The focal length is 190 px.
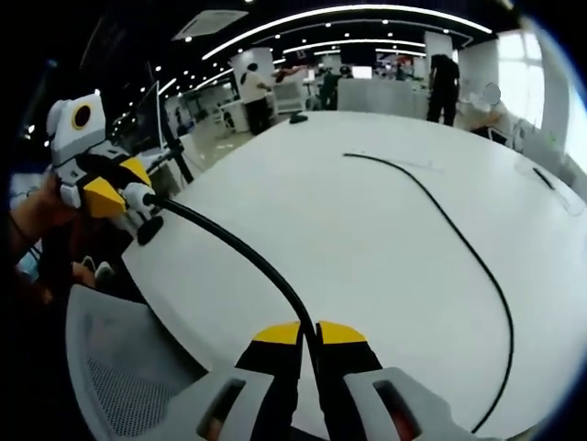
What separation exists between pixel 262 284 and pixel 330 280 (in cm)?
9.6

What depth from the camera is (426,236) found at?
27.2cm

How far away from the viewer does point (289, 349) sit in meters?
0.07

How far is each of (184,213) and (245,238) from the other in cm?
25.1

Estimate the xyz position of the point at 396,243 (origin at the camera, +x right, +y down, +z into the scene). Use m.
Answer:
(0.146, 0.024, 0.275)

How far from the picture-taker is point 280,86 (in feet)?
7.82

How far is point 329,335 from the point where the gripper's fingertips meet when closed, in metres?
0.04

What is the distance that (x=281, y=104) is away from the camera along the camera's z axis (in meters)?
2.58

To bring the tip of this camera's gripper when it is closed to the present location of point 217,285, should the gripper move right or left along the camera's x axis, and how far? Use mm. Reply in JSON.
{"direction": "left", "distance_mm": 135}

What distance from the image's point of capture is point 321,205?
1.212ft

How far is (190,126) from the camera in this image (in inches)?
170.97

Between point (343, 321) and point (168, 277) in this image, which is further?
point (168, 277)

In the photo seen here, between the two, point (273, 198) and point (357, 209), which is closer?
point (357, 209)

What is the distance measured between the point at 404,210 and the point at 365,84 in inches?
37.82

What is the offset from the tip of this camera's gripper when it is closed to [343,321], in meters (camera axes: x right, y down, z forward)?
(0.045, 0.049, 0.083)

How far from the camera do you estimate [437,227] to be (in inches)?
11.01

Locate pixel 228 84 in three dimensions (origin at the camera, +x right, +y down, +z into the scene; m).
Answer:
(-2.135, -4.165, 4.219)

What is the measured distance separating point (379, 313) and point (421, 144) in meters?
0.59

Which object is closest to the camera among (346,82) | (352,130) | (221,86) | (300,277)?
(300,277)

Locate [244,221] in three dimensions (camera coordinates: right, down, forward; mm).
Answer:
(-114, -12, 372)

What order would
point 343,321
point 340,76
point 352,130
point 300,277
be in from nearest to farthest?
point 343,321 < point 300,277 < point 352,130 < point 340,76

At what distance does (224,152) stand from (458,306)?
352.6 cm

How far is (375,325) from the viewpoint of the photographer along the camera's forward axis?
0.20 metres

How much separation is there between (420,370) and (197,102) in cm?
638.5

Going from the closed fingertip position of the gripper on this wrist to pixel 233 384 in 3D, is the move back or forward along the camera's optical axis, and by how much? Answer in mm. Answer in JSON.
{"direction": "back", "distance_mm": 80}

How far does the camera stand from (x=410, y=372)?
0.14 meters

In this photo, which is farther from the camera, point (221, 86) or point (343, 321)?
point (221, 86)
